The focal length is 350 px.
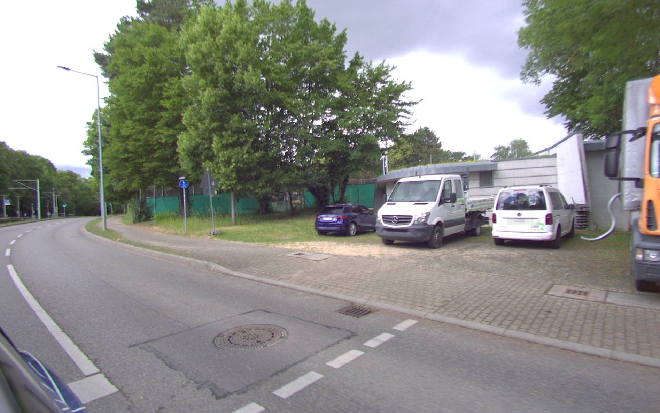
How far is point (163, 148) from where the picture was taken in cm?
2163

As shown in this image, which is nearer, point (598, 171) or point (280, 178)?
point (598, 171)

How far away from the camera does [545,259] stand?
8.55 meters

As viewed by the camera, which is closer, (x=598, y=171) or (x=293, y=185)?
(x=598, y=171)

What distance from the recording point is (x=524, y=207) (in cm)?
1014

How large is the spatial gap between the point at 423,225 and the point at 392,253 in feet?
4.12

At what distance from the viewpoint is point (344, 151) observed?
20782mm

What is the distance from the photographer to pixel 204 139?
18.3 meters

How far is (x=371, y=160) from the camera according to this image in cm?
2022

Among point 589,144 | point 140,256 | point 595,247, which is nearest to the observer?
point 595,247

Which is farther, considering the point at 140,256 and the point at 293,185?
the point at 293,185

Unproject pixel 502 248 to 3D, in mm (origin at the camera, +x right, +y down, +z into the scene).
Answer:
(5168, 1229, 10483)

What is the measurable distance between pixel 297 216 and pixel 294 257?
13918 millimetres

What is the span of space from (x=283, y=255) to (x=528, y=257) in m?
6.47

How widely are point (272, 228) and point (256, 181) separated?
3.55 meters

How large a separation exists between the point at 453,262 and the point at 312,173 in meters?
14.5

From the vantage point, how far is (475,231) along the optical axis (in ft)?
43.5

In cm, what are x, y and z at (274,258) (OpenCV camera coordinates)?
(-149, 135, 931)

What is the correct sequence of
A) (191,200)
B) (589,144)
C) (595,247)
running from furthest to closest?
(191,200) > (589,144) > (595,247)

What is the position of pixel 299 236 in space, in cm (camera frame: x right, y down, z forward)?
(-140, 130, 1550)

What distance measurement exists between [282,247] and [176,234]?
8.70 meters

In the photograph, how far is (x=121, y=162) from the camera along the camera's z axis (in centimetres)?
2322

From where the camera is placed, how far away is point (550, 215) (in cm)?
967
